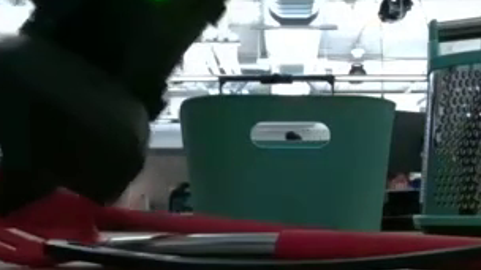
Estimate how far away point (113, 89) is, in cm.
17.0
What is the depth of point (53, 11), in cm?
19.9
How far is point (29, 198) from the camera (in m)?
0.238
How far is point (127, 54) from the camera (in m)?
0.209
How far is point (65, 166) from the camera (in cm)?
15.4
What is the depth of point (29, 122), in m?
0.148
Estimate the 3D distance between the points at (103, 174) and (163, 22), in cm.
7.9
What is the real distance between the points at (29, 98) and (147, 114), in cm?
4.4
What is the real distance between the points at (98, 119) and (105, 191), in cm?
2.3
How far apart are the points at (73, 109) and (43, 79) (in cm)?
1.1
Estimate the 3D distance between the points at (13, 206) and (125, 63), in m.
0.092
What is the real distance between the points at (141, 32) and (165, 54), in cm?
1.4
